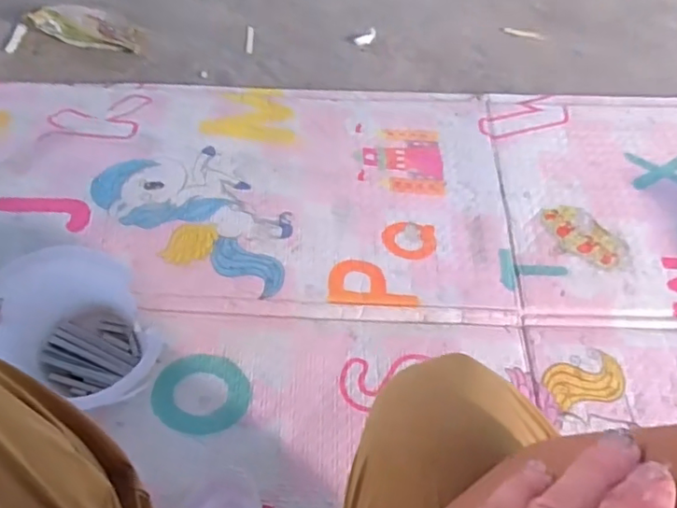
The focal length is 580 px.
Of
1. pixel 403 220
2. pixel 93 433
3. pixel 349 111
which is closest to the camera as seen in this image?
pixel 93 433

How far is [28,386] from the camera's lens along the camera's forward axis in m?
0.337

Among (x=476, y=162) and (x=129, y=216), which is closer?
(x=129, y=216)

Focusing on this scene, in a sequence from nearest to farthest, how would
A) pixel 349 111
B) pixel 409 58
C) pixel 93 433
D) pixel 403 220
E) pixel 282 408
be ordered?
1. pixel 93 433
2. pixel 282 408
3. pixel 403 220
4. pixel 349 111
5. pixel 409 58

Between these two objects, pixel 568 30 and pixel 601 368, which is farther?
pixel 568 30

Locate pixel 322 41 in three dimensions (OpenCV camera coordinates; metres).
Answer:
(-0.030, -0.387, 1.073)

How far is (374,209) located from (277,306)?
0.210m

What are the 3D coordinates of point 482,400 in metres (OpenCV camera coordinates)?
(0.086, 0.088, 0.354)

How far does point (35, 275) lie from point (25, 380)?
0.385 m

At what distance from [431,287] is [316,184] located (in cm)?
22.6

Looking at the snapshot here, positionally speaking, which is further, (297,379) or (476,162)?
(476,162)

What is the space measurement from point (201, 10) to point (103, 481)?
96.6 centimetres

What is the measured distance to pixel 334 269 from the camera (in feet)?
2.598

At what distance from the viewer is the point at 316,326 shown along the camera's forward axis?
29.54 inches

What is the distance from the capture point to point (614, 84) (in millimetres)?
1048

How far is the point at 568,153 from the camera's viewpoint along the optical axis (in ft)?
3.076

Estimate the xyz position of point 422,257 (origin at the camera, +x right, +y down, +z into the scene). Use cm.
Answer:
(11.6, 0.5, 82.2)

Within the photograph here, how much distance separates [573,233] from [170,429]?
0.611m

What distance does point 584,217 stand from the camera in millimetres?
873

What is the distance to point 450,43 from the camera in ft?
3.538

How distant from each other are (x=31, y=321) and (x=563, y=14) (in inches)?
41.68

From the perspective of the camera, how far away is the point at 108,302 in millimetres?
773

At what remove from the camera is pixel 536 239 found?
0.848 metres
